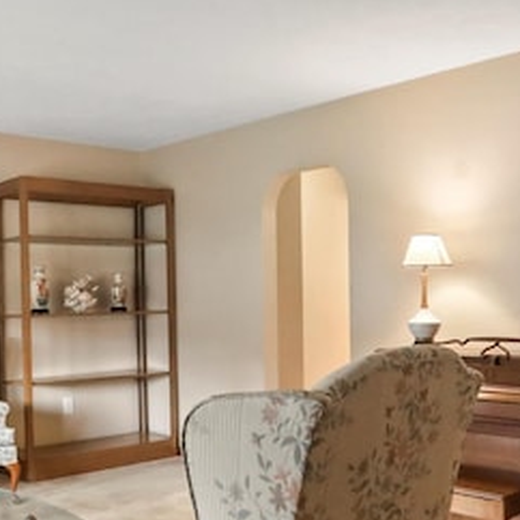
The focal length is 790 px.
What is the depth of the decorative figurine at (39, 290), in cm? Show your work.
Opposite edges: (41, 266), (41, 313)
True span ≈ 31.6 cm
Span in pixels = 313 − 266 = 47 px
Distance from the camera = focal length × true span / span in pixels = 790 × 31.6 / 47 = 531.1 cm
